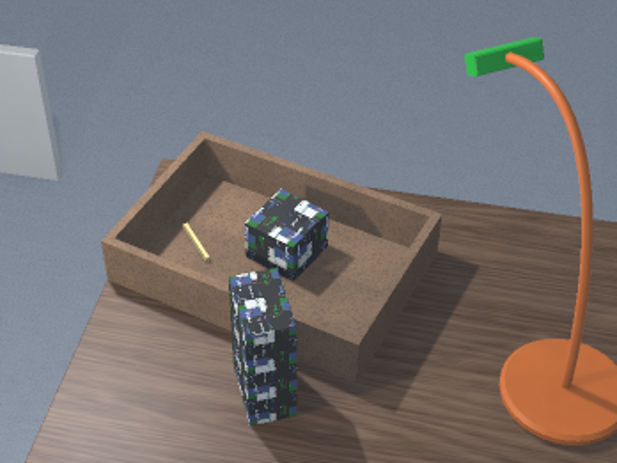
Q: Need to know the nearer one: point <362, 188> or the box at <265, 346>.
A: box at <265, 346>
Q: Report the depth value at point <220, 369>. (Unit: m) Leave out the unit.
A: 1.47
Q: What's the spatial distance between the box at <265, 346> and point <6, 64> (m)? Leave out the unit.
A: 1.70
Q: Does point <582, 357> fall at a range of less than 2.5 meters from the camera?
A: Yes.
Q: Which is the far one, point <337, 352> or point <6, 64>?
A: point <6, 64>
